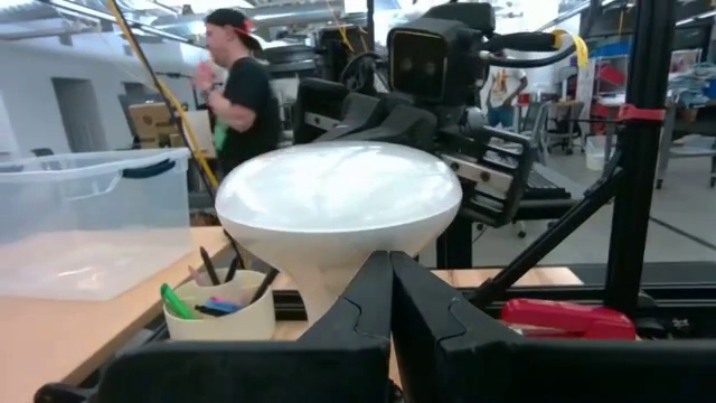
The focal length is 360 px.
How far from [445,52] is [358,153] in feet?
0.410

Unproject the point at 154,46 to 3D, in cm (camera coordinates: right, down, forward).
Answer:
(-261.4, -200.9, 455.2)

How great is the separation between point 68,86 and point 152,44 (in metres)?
1.127

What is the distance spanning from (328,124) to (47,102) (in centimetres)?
547.5

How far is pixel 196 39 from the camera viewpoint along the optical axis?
482.7 cm

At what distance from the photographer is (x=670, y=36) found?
0.458 meters

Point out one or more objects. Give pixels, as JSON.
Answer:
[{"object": "person", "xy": [237, 95]}]

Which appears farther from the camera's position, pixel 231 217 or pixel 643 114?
pixel 643 114

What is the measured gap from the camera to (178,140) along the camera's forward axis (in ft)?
7.486

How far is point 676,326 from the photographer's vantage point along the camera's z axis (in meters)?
0.567

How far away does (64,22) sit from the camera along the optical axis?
14.232ft

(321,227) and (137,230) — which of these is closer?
(321,227)

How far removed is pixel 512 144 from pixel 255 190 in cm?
16.2

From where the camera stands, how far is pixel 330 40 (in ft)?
3.294

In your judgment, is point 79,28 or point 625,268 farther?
point 79,28

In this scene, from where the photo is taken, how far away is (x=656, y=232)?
116.45 inches

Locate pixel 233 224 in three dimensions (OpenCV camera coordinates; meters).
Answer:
(-0.045, 0.007, 0.127)

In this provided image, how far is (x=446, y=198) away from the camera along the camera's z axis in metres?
0.129
